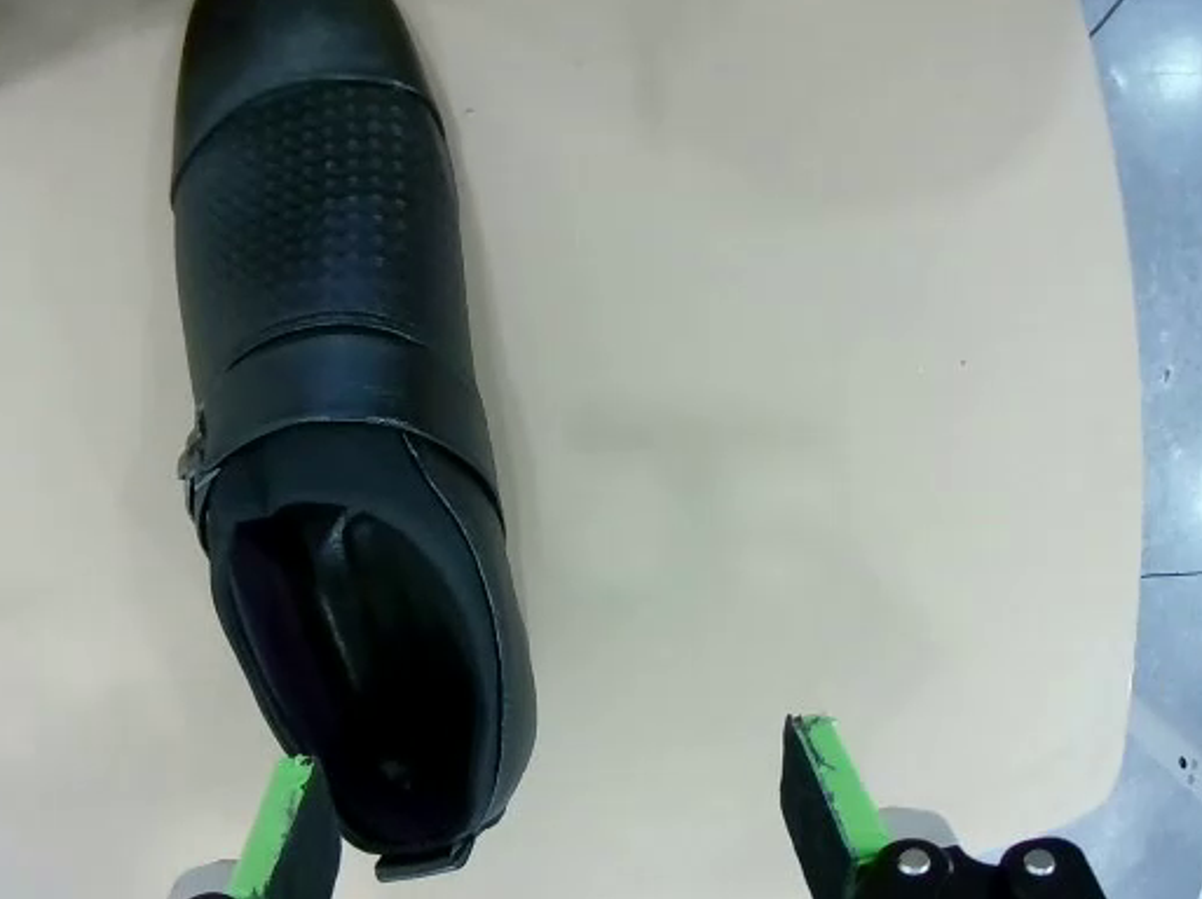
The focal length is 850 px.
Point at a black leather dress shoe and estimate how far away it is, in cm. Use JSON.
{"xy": [338, 455], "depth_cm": 17.2}
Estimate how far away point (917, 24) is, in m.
0.23
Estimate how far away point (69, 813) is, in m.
0.31
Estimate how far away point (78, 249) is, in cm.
25.4
